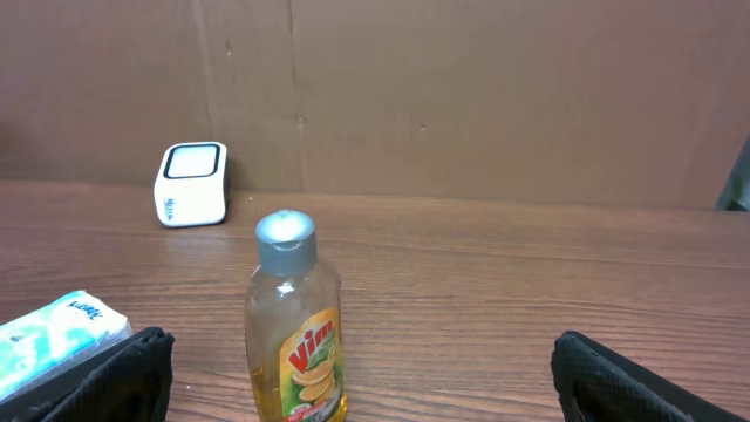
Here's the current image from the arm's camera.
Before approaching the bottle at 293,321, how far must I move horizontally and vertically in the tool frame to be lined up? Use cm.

Move 4.3 cm left and 7.0 cm down.

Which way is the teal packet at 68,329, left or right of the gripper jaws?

I'm going with left.

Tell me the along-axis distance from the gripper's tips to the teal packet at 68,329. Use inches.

Close to 3.2 in.

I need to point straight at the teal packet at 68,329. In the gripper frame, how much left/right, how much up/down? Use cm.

It's 16.1 cm left and 7.0 cm down.

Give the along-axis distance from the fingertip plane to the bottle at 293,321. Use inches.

Around 3.5 in to go.

